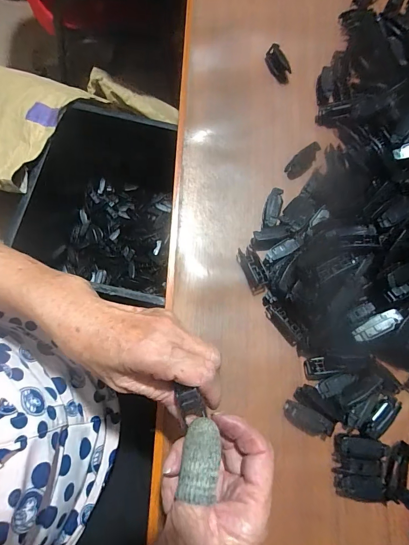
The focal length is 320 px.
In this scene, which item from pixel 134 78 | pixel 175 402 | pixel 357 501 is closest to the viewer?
pixel 175 402

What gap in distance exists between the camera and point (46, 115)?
714 millimetres

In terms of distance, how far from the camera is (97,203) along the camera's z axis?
94.8 centimetres

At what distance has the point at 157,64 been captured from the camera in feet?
2.89

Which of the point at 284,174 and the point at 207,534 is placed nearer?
the point at 207,534

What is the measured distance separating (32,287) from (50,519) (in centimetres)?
23.4

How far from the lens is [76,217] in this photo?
37.03 inches

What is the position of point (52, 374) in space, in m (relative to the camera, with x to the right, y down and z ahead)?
(-0.171, 0.114, 0.353)

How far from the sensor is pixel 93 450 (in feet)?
1.18

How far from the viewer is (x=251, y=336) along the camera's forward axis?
347 millimetres

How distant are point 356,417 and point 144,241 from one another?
0.73 metres

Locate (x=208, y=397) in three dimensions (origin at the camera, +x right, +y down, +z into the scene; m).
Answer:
(0.002, 0.090, 0.229)

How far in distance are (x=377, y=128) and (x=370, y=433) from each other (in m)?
0.36

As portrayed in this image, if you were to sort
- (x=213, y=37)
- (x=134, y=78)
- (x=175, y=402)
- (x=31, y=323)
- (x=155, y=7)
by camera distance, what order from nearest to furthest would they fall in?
(x=175, y=402) < (x=31, y=323) < (x=213, y=37) < (x=155, y=7) < (x=134, y=78)

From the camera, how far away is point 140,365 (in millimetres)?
214

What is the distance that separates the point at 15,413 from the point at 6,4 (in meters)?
1.57

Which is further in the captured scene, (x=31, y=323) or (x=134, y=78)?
(x=134, y=78)

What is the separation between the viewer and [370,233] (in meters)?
0.33

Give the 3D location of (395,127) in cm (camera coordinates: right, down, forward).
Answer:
(23.0, -17.5, 38.7)

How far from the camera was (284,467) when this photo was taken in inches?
12.46

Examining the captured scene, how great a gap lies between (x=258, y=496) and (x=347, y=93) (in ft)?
1.56

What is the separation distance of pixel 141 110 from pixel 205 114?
519 mm

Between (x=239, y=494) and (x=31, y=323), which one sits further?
(x=31, y=323)
